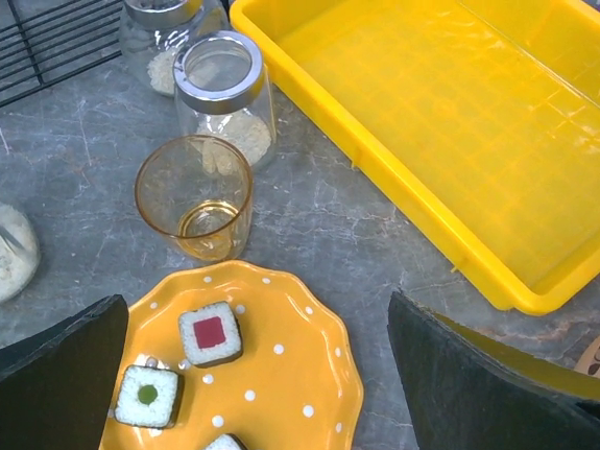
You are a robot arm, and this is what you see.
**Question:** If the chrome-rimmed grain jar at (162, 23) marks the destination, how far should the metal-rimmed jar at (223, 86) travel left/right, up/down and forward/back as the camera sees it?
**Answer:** left 55 millimetres, up 67 millimetres, forward 40 millimetres

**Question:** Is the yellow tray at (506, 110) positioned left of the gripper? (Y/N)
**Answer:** N

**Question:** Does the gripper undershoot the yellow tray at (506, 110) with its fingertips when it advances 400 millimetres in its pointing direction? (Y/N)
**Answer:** N

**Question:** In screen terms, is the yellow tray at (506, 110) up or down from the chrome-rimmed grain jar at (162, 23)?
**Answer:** down

